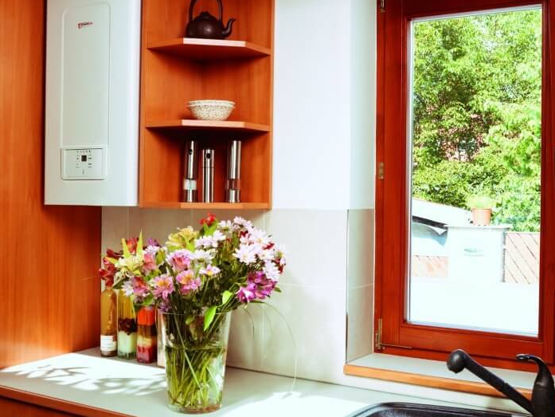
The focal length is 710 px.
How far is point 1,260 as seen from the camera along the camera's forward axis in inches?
90.0

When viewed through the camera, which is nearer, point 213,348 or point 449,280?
point 213,348

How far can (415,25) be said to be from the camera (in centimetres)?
227

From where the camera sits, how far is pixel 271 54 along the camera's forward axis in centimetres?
229

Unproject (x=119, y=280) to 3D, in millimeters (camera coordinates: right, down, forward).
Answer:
(-442, 200, 1982)

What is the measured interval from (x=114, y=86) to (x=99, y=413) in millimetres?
982

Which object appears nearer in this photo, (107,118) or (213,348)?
(213,348)

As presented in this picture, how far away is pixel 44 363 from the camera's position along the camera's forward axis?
94.0 inches

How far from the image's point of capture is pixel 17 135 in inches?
92.1

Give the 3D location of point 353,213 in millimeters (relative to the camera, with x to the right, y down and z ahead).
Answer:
(236, 15, 2192)

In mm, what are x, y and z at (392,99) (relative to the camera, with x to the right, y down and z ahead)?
(374, -353, 2294)

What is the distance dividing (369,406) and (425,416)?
0.15 meters

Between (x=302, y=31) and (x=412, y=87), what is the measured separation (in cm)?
39

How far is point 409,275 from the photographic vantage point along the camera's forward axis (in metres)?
2.29

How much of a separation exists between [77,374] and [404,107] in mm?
1338

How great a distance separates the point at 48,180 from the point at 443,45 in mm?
1365

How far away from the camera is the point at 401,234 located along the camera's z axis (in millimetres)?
2282

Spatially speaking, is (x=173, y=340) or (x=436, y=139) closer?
(x=173, y=340)

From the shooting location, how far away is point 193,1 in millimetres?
2246

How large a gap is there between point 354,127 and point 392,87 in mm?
221

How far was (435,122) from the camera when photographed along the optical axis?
2241 millimetres
